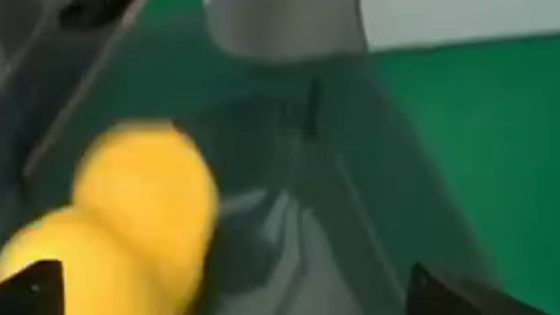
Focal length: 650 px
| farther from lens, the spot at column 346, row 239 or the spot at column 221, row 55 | the spot at column 221, row 55 |
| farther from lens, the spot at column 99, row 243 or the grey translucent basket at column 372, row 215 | the grey translucent basket at column 372, row 215 |
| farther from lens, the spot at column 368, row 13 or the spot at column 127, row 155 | the spot at column 368, row 13 |
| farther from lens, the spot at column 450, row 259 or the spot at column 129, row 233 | the spot at column 450, row 259 |
